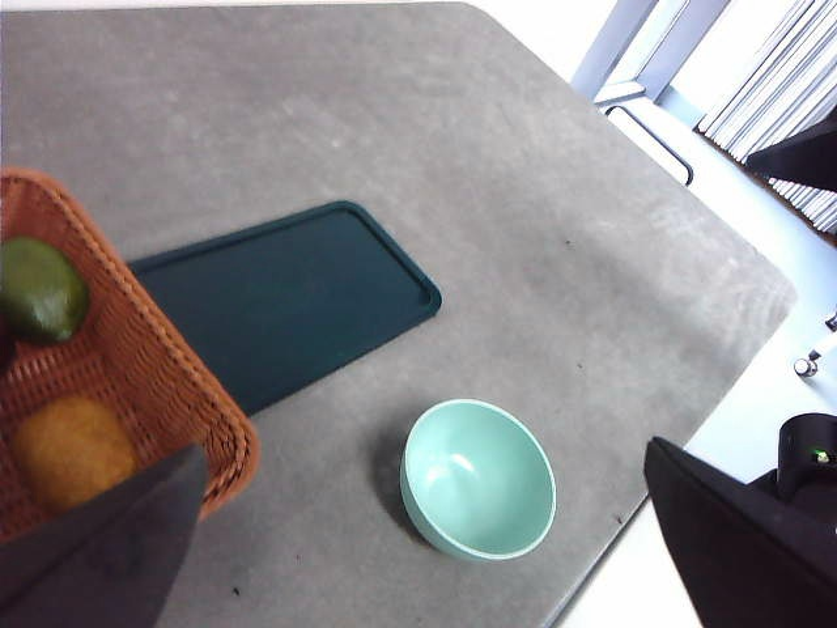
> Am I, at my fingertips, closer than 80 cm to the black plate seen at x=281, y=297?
yes
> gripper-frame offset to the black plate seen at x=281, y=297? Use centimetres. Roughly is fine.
In the tool frame, the offset from the fingertips to the black plate seen at x=281, y=297 is 13 cm left, 10 cm down and 39 cm forward.
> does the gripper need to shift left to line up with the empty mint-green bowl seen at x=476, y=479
no
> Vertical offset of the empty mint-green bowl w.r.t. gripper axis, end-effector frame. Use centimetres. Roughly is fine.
Seen from the wrist camera, the empty mint-green bowl sits off the gripper axis vertically, at 22 cm down.
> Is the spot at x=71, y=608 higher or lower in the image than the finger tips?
In the image, the spot at x=71, y=608 appears lower than the finger tips.
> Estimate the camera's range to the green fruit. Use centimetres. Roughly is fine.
The depth at the green fruit is 38 cm.
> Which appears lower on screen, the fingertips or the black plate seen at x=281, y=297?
The fingertips are lower in the image.
